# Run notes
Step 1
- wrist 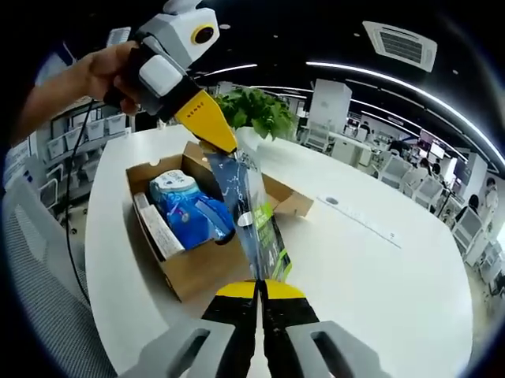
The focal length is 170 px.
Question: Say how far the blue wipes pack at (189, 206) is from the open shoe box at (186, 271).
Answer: 12.3 centimetres

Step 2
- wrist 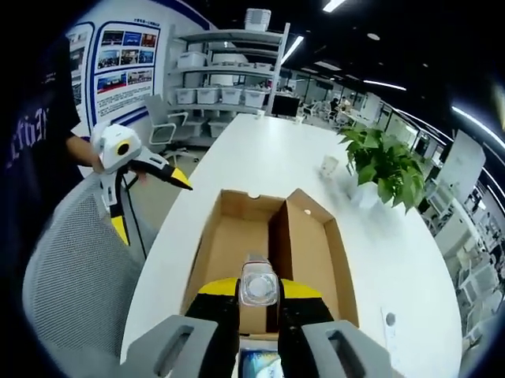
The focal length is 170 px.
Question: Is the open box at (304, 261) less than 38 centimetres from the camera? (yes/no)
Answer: yes

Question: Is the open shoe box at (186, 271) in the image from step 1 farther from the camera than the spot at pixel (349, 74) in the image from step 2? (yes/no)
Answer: no

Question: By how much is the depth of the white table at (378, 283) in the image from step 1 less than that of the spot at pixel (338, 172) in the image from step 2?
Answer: 54.4 centimetres

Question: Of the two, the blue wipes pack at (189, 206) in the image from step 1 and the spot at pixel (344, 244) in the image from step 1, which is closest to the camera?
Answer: the blue wipes pack at (189, 206) in the image from step 1

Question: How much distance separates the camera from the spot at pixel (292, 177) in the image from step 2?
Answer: 63.3 centimetres

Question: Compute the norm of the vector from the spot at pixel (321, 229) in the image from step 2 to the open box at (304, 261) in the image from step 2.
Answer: 16.0 centimetres

